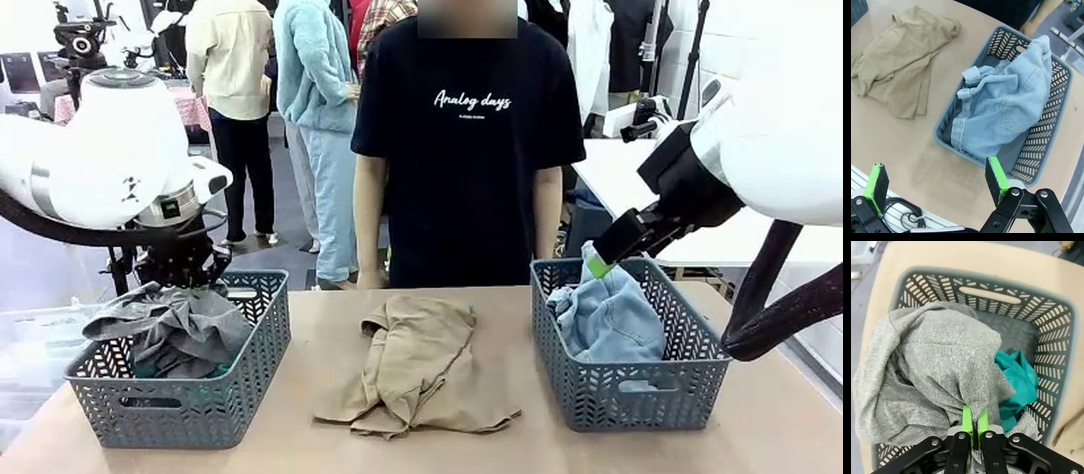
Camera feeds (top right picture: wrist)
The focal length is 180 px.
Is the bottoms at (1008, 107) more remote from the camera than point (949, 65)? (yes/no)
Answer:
no
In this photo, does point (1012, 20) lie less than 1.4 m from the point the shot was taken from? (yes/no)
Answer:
yes
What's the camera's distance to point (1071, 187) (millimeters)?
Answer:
1377 mm
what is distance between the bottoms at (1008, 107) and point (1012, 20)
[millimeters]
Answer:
487 mm
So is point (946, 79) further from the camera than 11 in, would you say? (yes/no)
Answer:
yes
